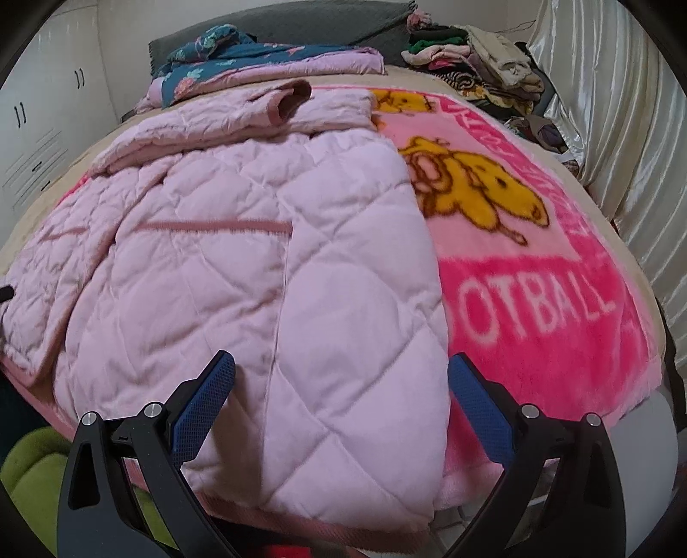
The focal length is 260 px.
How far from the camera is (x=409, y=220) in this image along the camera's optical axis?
0.165 meters

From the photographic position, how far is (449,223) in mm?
208

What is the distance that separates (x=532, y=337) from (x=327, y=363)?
5.55 inches

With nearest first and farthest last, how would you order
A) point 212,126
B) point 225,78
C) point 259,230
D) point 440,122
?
1. point 259,230
2. point 212,126
3. point 440,122
4. point 225,78

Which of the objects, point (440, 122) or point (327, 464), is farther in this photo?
point (440, 122)

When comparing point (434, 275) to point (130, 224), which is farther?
point (130, 224)

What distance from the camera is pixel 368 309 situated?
5.15 inches

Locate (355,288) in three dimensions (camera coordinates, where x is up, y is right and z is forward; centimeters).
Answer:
(-0.3, 0.7, 13.9)

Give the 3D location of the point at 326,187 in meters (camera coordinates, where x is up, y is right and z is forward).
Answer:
(0.069, -0.011, 0.185)

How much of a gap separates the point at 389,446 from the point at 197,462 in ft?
0.293

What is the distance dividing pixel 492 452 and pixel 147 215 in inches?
10.78

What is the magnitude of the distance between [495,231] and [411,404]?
0.175 m

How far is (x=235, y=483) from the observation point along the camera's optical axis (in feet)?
0.277

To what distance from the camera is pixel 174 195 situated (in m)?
0.196

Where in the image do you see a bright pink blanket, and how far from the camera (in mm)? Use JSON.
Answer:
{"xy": [536, 300], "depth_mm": 160}

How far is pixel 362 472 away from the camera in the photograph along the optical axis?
89 mm

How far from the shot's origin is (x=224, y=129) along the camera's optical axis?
26.5 centimetres

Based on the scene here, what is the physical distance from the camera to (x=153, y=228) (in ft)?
0.541
